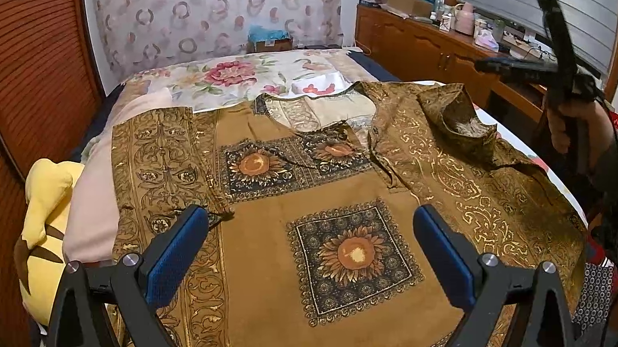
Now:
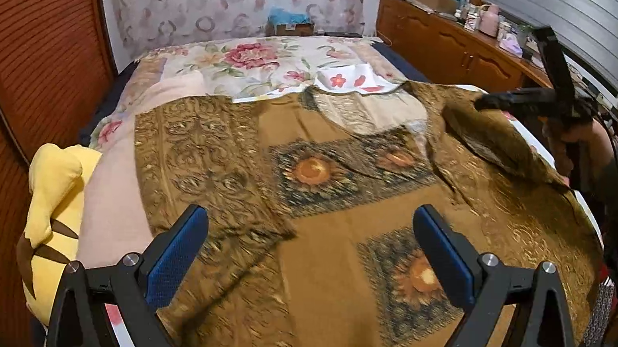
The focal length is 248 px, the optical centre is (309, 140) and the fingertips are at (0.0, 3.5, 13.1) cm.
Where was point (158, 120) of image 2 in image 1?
[130, 129]
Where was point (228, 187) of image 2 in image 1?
[182, 179]
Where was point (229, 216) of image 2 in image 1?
[179, 201]
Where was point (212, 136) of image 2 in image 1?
[172, 139]
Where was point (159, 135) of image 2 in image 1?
[130, 140]
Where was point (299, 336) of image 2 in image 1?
[228, 302]
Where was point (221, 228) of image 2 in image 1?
[170, 209]
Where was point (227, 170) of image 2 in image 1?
[182, 166]
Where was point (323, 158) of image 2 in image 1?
[264, 153]
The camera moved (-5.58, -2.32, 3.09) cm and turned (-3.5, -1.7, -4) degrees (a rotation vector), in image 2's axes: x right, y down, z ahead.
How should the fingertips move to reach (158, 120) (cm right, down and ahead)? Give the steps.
In image 1: (130, 129)
Lens distortion: too large to triangulate
Estimated depth: about 21.8 cm
Right of the camera: about -15.3 cm
Down from the camera: about -2.0 cm
From the fingertips = (right, down, depth) - fingertips = (-15.3, -2.0, 21.8) - (0.0, 3.5, 13.1) = (-15.3, -5.5, 8.7) cm
Between the fingers? no
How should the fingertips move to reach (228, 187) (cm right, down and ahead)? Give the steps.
In image 1: (182, 179)
Lens distortion: too large to triangulate
Estimated depth: about 20.0 cm
Right of the camera: about -6.9 cm
Down from the camera: about 3.9 cm
From the fingertips = (right, down, depth) - fingertips = (-6.9, 3.9, 20.0) - (0.0, 3.5, 13.1) = (-6.9, 0.4, 6.9) cm
Between the fingers? no
